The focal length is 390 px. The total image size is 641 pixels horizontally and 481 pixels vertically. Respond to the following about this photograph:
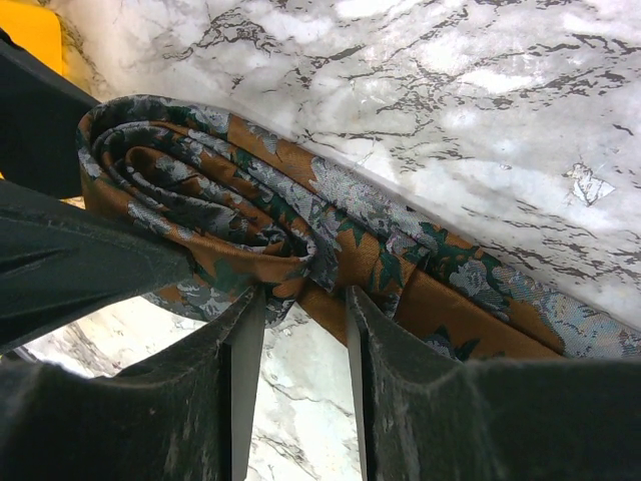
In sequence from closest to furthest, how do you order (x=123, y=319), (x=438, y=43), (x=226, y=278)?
1. (x=438, y=43)
2. (x=226, y=278)
3. (x=123, y=319)

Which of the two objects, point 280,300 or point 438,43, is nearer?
point 438,43

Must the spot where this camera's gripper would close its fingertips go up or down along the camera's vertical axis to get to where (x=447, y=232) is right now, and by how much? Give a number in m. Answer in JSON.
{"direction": "up", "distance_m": 0.023}

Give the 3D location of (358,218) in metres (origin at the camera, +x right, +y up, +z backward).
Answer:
(0.012, 0.009, -0.138)

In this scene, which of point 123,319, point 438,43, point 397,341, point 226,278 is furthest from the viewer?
point 123,319

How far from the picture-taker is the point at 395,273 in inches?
4.98

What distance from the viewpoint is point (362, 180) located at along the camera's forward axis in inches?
5.52

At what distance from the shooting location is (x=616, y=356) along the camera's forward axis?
105mm

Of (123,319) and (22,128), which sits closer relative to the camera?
(22,128)

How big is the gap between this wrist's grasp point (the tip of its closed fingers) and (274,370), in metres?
0.07

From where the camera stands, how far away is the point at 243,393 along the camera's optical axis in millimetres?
100

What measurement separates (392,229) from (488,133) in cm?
4.1

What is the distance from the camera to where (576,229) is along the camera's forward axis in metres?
0.11

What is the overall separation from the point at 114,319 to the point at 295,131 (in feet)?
0.69

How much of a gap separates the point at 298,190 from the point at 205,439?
3.78 inches

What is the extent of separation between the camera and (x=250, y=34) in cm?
15.2

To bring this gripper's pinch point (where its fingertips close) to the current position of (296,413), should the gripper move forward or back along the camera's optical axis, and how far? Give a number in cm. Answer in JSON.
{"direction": "forward", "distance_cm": 4.4}

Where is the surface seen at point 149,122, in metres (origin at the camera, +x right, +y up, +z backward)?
(-0.071, 0.049, -0.159)

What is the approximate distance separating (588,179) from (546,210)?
0.042ft

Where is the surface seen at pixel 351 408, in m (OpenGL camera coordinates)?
(0.012, -0.073, -0.173)

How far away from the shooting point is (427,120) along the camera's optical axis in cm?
12.3

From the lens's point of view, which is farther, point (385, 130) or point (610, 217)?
point (385, 130)

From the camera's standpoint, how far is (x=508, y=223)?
0.387ft

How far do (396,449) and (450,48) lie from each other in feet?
0.35

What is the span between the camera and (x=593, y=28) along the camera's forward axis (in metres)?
0.10

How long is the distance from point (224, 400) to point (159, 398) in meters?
0.03

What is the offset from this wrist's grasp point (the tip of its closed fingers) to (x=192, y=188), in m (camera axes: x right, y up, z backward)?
(-0.046, 0.041, -0.006)
